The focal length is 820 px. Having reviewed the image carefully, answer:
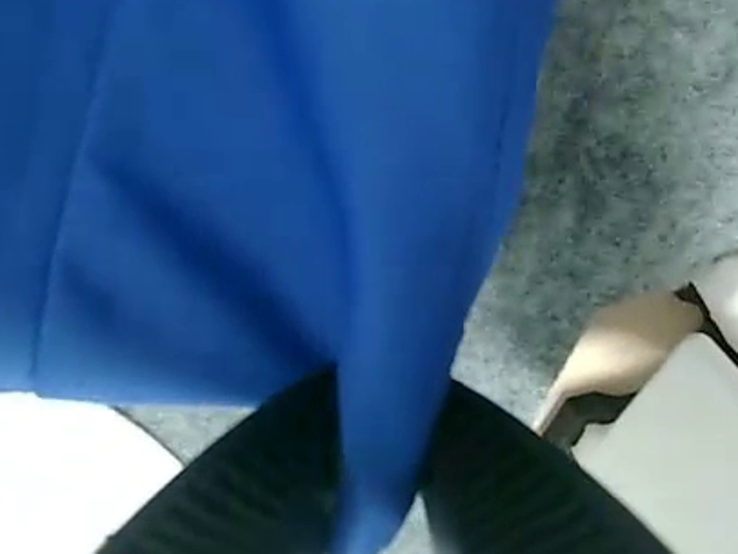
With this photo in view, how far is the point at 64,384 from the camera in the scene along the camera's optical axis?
150mm

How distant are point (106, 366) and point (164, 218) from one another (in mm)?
29

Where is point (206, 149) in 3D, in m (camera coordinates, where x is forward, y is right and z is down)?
(0.137, -0.027, -0.021)

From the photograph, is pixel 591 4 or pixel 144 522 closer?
pixel 144 522

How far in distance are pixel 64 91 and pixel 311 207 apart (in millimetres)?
42

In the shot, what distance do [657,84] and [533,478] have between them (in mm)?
89

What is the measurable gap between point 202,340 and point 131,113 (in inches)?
1.64

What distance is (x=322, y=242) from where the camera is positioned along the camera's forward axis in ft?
0.465

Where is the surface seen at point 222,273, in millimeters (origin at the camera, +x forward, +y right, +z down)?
(146, -25, -1)

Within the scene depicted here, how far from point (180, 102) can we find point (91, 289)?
3.6cm

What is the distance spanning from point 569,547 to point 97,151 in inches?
3.72

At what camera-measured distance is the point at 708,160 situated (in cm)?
16.3

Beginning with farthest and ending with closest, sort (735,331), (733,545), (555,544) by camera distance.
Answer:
(735,331)
(733,545)
(555,544)

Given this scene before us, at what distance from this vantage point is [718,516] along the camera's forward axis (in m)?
0.162

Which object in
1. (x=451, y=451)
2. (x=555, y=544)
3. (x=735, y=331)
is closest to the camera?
(x=555, y=544)

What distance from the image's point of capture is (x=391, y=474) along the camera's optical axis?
4.83 inches

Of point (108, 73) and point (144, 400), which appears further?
point (144, 400)

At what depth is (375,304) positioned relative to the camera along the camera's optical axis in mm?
131

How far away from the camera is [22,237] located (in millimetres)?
140

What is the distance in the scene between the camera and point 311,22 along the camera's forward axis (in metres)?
0.125

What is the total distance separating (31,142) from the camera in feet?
0.439

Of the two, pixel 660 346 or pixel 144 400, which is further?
pixel 660 346

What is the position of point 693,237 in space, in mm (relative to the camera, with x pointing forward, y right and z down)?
(172, 70, -9)
